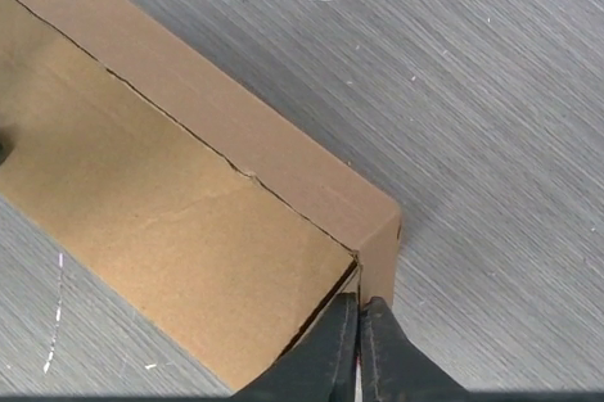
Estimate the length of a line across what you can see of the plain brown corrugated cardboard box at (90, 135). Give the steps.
Physical span ≈ 7.9 cm
Endpoints: (26, 212), (173, 36)
Span in the image = √((173 - 26)² + (212 - 36)²) = 229 px
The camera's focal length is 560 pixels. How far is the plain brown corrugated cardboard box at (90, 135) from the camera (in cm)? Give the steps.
Depth = focal length × physical span / span in the image = 560 × 7.9 / 229 = 19.3 cm
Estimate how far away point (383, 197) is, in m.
0.187
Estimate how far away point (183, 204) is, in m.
0.187
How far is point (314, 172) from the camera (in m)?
0.187
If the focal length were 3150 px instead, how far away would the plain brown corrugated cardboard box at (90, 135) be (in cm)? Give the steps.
Depth = focal length × physical span / span in the image = 3150 × 7.9 / 229 = 108.7 cm
